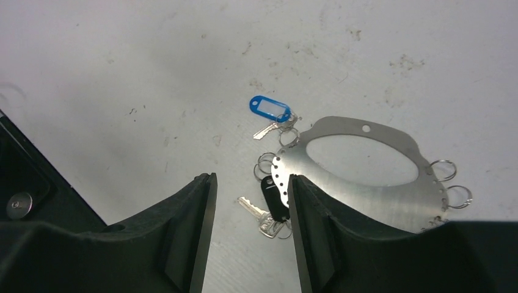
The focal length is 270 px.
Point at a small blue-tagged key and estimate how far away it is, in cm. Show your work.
Position in the image: (274, 110)
Edges: (249, 101), (290, 116)
Apparent size = √((290 − 249)² + (116 − 101)²) = 44 px
Real size ≈ 4.9 cm
Distance from the camera = focal length × real size ÷ apparent size = 270 × 4.9 ÷ 44 = 30.1 cm
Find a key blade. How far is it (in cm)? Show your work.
Position in the image: (250, 207)
Edges: (241, 197), (262, 215)
Apparent size = √((262 − 241)² + (215 − 197)²) = 28 px
Real size ≈ 2.9 cm
Distance from the camera = focal length × real size ÷ apparent size = 270 × 2.9 ÷ 28 = 28.0 cm
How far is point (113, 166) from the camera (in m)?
0.301
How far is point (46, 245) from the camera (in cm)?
3.5
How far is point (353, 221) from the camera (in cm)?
8.0
